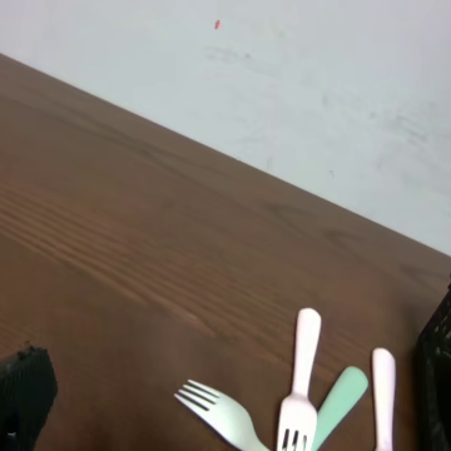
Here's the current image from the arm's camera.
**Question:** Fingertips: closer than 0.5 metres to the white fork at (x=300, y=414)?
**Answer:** yes

